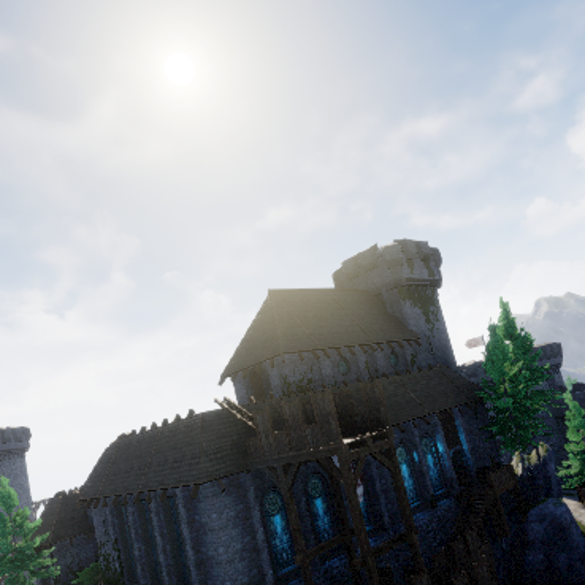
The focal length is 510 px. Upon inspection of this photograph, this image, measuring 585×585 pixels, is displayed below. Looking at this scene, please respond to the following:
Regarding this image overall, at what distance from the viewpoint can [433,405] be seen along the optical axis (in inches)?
1408

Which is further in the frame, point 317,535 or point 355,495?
point 317,535

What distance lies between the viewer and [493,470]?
35.1 meters

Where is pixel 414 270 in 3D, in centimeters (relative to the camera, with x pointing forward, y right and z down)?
(4505, 1090, -170)

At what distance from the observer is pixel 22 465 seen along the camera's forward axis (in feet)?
227

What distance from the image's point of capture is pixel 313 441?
20.3 metres

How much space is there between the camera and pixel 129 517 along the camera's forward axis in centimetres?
2768

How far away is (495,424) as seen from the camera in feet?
124

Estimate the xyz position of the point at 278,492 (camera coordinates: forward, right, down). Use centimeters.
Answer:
(2503, -70, 1031)

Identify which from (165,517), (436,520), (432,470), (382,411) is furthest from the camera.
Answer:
(432,470)

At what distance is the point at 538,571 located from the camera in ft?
106

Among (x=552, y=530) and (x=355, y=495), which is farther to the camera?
(x=552, y=530)

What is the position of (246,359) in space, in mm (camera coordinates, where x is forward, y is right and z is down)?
(35008, -3134, 4820)

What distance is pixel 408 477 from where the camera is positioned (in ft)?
104

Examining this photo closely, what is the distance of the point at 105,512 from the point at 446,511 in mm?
22038

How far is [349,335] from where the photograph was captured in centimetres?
3738

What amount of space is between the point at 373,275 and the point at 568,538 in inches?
986

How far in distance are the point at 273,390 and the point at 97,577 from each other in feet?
59.7

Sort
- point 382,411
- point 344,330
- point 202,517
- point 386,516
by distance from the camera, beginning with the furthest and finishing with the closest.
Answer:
point 344,330, point 386,516, point 202,517, point 382,411

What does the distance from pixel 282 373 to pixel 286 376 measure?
0.34m

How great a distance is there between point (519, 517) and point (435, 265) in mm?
23070

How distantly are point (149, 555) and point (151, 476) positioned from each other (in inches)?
180

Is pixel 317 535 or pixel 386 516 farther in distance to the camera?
pixel 386 516
